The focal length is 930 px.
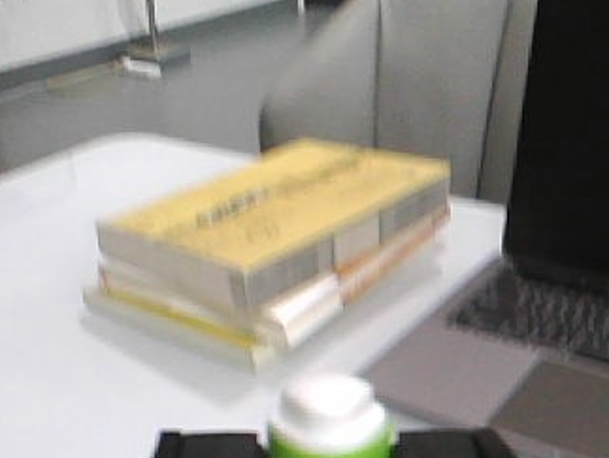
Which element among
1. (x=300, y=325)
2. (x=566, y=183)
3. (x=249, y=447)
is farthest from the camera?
(x=566, y=183)

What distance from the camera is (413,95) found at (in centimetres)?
108.7

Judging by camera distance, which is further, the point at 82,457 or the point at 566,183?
the point at 566,183

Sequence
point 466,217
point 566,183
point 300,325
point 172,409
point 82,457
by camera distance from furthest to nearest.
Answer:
point 466,217 → point 566,183 → point 300,325 → point 172,409 → point 82,457

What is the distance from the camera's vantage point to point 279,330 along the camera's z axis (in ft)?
1.808

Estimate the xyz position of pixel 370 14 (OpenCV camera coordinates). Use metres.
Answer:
(0.077, -0.249, 1.084)

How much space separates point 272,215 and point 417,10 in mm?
545

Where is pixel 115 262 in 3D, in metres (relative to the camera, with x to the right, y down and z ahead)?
(-0.127, 0.023, 0.626)

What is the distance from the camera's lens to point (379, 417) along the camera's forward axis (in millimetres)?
109

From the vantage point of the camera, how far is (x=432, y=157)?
43.12 inches

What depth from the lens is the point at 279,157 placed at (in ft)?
2.385

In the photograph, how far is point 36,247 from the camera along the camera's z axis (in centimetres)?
74.1

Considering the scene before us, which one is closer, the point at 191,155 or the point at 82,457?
the point at 82,457

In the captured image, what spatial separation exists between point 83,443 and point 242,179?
249 millimetres

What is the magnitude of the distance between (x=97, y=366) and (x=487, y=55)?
0.663m

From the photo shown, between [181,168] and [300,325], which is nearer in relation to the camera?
[300,325]

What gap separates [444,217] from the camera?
2.271 ft

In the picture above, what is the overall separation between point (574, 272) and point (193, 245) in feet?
0.873

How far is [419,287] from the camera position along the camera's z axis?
0.652 meters

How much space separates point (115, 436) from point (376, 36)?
692mm

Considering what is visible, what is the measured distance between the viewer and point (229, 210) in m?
0.628

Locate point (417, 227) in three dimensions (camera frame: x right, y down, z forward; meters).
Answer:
(0.081, -0.001, 0.665)

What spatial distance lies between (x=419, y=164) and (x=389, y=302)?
112 millimetres
